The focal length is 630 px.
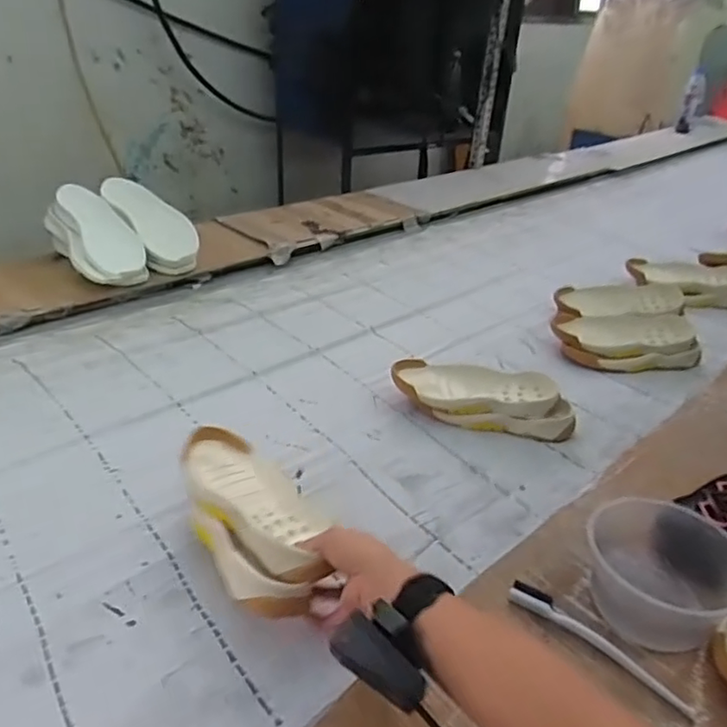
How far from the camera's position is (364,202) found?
1.72m

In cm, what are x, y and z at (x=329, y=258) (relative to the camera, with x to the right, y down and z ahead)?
(-8.1, -24.9, 149.0)

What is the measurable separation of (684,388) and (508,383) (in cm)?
28.6

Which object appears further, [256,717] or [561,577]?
[561,577]

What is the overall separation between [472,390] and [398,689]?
1.845ft

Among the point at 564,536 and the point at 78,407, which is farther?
the point at 78,407

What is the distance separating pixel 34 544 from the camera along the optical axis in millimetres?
663

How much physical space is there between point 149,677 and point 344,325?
0.71 meters

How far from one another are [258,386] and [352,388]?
143 mm

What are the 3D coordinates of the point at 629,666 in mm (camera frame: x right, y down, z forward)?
(226, 258, 535)

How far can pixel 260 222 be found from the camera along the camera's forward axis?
1.55 meters

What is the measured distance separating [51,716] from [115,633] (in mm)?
81

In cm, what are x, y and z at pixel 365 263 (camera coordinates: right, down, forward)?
(0.5, -23.8, 149.5)

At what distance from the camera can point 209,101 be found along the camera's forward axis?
8.225 feet

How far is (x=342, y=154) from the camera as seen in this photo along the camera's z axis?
257.7 centimetres

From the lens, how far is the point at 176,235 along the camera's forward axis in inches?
48.20

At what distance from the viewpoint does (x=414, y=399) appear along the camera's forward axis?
0.91 metres

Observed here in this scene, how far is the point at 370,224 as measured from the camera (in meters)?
1.60

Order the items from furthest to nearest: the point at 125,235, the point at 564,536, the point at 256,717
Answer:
the point at 125,235 > the point at 564,536 > the point at 256,717

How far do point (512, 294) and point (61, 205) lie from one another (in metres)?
0.93

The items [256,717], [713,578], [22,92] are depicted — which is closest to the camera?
[256,717]

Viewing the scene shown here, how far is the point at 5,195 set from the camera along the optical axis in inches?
84.50

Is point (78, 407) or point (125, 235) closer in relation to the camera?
point (78, 407)
